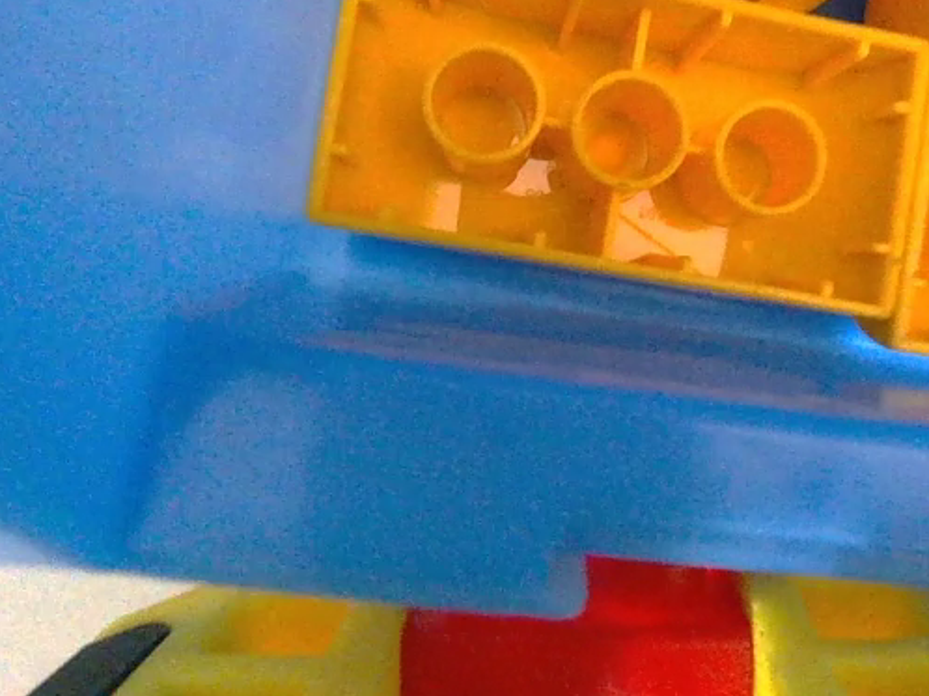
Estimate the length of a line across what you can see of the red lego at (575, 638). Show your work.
Real size ≈ 3.3 cm
Endpoints: (402, 638), (750, 638)
Size in the image = 750 - 402 = 348 px
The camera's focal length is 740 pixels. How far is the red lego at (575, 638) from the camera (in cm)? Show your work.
Distance = focal length * real size / size in the image = 740 * 3.3 / 348 = 7.0 cm
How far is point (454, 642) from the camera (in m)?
0.068
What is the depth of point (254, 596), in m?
0.071
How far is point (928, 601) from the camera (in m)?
0.067
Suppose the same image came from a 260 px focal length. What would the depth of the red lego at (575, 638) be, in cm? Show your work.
Distance = focal length * real size / size in the image = 260 * 3.3 / 348 = 2.5 cm
